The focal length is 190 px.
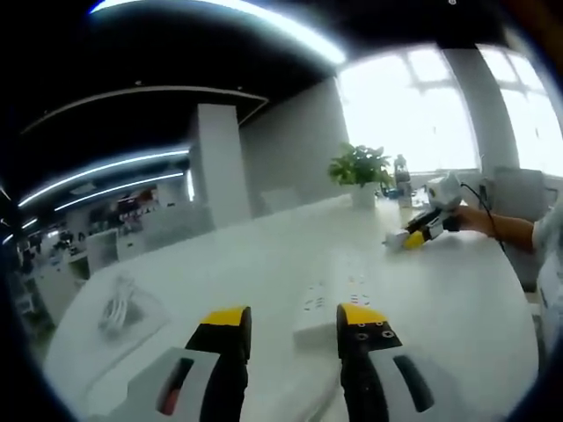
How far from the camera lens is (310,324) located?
161 millimetres

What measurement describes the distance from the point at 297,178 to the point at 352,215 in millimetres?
2116

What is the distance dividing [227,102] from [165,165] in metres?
2.251

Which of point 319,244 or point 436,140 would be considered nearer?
point 319,244

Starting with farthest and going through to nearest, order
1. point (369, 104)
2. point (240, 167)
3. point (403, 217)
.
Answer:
point (240, 167) > point (369, 104) > point (403, 217)

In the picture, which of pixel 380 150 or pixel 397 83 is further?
pixel 397 83

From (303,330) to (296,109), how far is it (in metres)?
2.942

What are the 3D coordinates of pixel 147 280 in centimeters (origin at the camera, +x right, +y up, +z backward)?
(-37.6, -15.2, -37.5)

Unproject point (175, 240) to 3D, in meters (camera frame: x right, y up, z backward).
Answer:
(-0.701, -0.108, -1.004)

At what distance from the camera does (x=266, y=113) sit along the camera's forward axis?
111.10 inches

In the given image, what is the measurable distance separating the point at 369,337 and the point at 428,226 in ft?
1.149

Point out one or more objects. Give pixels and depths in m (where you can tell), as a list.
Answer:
- long white power strip (339, 288): 0.216 m
- potted plant (356, 167): 0.870 m
- coiled white cable (117, 308)
- white desk (264, 255): 0.468 m

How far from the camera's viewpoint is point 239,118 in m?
3.025

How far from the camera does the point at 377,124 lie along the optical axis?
1891 mm

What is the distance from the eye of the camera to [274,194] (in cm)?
147.7

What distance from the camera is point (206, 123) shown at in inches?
87.24

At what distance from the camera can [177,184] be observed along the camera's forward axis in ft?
12.824

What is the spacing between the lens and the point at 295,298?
0.844 ft
